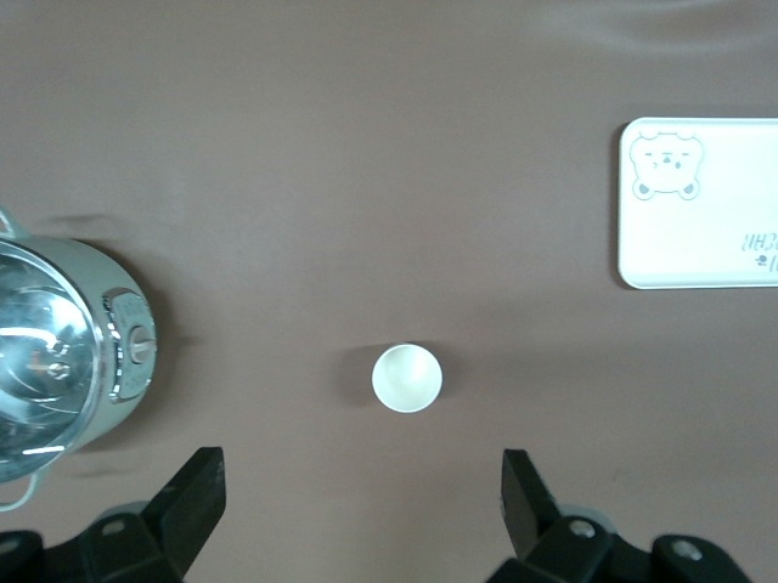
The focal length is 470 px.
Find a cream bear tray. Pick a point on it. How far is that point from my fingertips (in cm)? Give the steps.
Where the fingertips would meet: pixel (363, 474), depth ~ 16.4 cm
Cream bear tray: pixel (698, 181), depth ~ 62.0 cm
Ahead = object depth - fingertip depth = 62.0 - 16.4 = 45.6 cm
Right of the fingertips ~ 41.6 cm
Down from the fingertips ~ -21.5 cm
Total distance = sqrt(ahead**2 + right**2 + down**2) = sqrt(45.6**2 + 41.6**2 + (-21.5)**2) = 65.4 cm
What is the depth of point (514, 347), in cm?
61.8
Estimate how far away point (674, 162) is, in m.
0.616
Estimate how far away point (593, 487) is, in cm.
63.7
